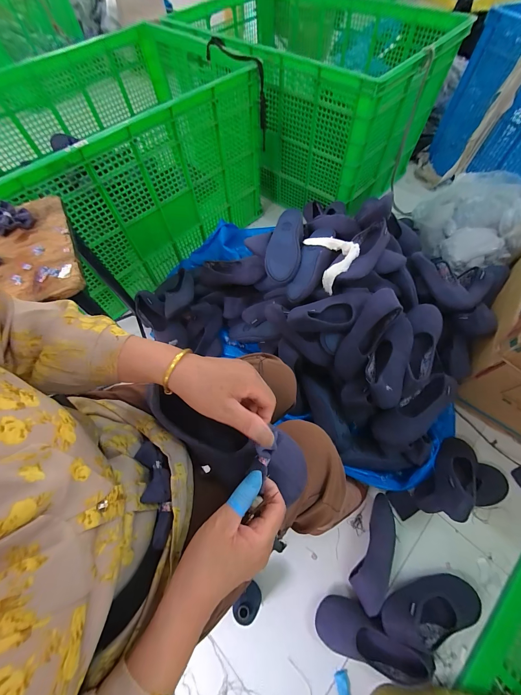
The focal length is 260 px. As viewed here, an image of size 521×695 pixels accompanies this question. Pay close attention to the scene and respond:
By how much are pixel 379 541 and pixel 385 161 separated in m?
1.405

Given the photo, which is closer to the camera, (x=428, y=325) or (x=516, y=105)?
(x=428, y=325)

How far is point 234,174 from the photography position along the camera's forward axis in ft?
3.603

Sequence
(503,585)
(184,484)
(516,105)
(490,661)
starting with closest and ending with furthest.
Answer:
(184,484) < (490,661) < (503,585) < (516,105)

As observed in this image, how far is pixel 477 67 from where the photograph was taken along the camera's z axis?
118.2 centimetres

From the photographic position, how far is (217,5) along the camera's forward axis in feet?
3.966

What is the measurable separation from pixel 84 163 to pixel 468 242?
4.193 feet

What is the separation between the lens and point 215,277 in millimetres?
891

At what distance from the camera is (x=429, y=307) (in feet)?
2.323

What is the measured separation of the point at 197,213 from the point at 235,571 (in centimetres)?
111.0

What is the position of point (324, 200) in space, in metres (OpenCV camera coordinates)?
(0.287, -0.655, 1.159)

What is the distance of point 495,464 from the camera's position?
77.2 centimetres

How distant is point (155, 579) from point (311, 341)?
1.947 ft

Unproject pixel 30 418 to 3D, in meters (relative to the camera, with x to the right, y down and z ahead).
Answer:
(-0.182, 0.056, 0.205)

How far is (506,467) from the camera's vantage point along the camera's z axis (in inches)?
30.21

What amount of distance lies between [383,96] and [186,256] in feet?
2.910

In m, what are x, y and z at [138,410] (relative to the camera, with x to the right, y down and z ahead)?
(-0.180, 0.092, 0.383)

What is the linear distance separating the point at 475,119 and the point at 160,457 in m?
2.049

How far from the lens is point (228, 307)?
36.72 inches

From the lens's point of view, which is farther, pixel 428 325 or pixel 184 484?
pixel 428 325

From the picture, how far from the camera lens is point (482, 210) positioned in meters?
0.987

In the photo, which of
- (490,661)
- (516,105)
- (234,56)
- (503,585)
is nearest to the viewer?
(490,661)

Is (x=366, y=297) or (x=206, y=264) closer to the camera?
(x=366, y=297)
